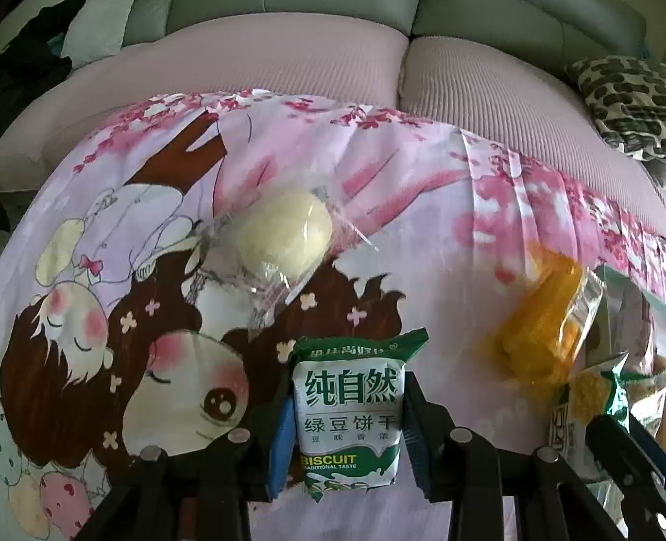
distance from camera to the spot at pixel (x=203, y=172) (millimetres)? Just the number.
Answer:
214
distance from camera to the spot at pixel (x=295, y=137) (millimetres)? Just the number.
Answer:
239
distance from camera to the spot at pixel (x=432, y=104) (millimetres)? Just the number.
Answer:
339
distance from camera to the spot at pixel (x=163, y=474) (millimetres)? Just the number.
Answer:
57
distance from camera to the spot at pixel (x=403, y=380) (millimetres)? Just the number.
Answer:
100
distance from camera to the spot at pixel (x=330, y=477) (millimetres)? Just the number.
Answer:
100
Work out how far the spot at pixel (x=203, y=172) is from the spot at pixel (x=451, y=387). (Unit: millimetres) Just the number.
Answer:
232
